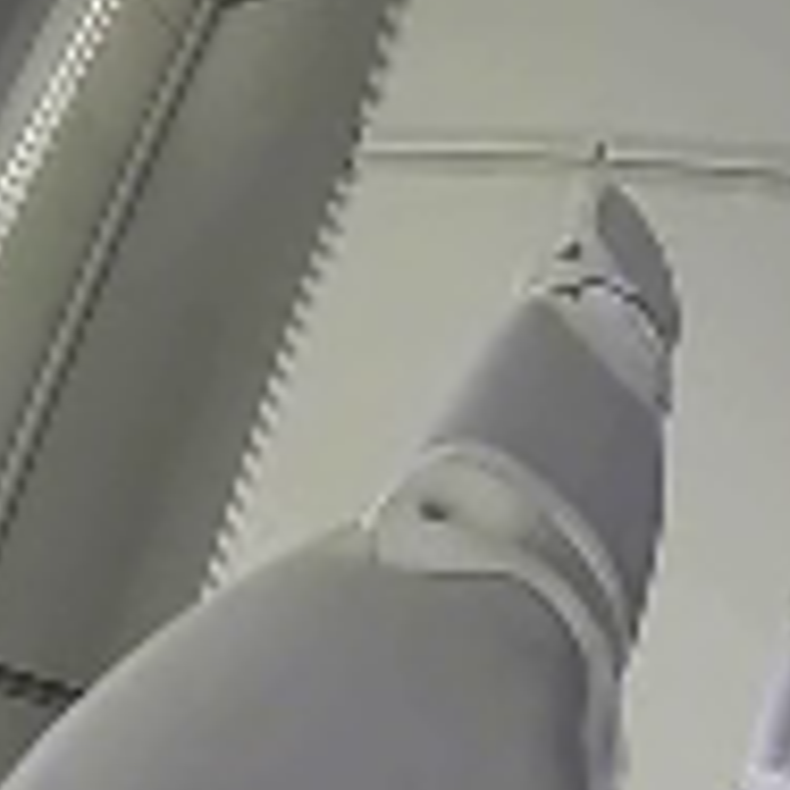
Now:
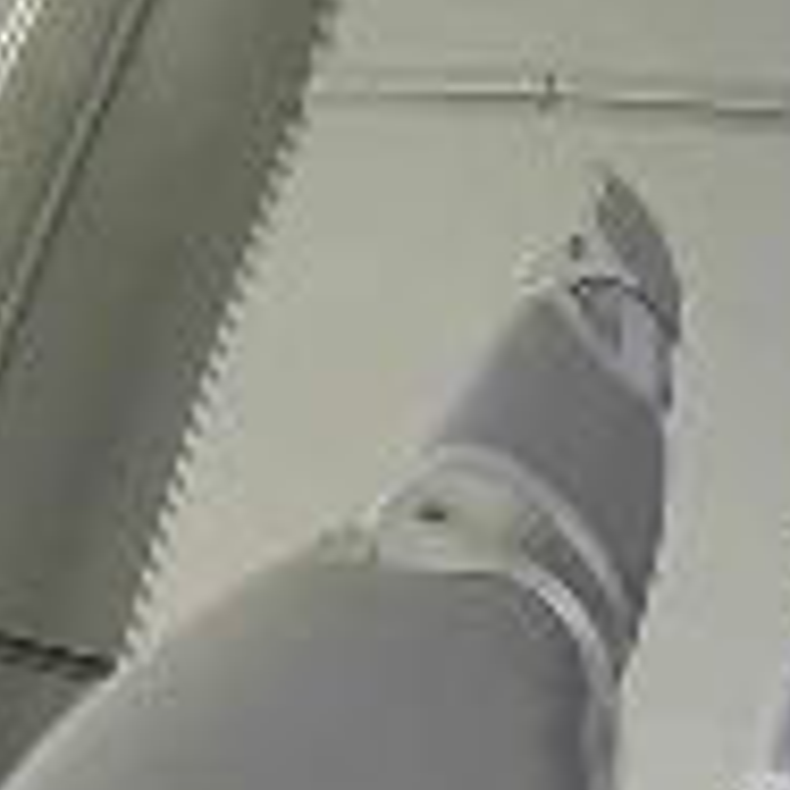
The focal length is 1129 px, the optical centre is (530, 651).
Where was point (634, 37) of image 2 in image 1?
[683, 101]
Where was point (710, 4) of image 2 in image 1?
[758, 68]
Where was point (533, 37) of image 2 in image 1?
[582, 100]
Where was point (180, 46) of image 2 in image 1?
[228, 97]
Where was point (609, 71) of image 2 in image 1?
[658, 135]
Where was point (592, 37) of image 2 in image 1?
[641, 101]
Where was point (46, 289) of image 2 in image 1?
[93, 338]
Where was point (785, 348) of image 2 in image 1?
out of view
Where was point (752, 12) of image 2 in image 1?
out of view
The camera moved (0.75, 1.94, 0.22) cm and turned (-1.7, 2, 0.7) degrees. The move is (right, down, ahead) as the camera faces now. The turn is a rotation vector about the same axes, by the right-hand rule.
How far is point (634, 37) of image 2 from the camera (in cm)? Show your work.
Match in image 1: (683, 101)
Lens distortion: too large to triangulate
Depth by eye ≈ 120.0 cm
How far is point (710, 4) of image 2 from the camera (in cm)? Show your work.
Match in image 1: (758, 68)
Lens distortion: too large to triangulate
Depth by eye ≈ 117.6 cm
